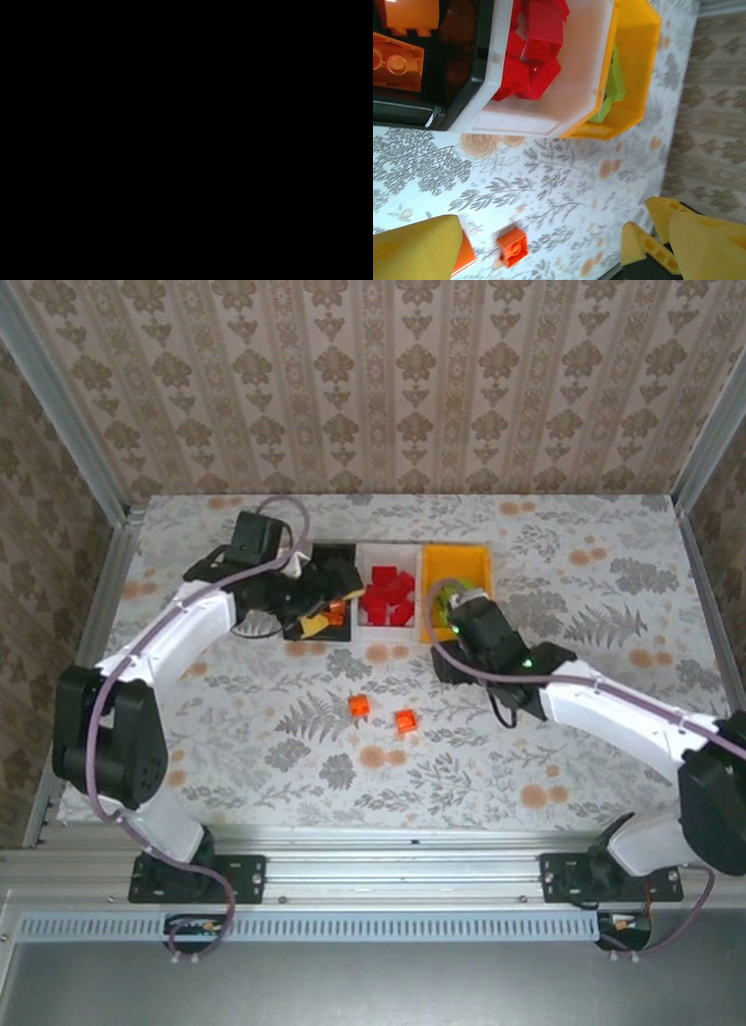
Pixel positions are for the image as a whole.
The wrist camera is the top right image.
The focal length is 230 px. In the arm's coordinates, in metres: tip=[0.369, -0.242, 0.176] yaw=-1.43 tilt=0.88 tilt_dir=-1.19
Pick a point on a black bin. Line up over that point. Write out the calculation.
Black bin: pixel (455, 99)
Where the gripper would land: (425, 150)
Error right in the image: about 0.005 m
Error up in the image: about 0.047 m
Image right, in the arm's axes = (cos(yaw), sin(yaw)) = (cos(-1.43), sin(-1.43)) = (0.140, -0.990)
Image up, in the arm's axes = (-sin(yaw), cos(yaw)) = (0.990, 0.140)
Move = error right * image right + error up * image up = 0.005 * (0.140, -0.990) + 0.047 * (0.990, 0.140) = (0.047, 0.002) m
Target = tip + move = (0.369, -0.242) + (0.047, 0.002) = (0.416, -0.240) m
Length of the move = sqrt(0.047^2 + 0.002^2) = 0.047 m
Lined up to begin with (within 0.02 m)? 0.047 >= 0.02, so no
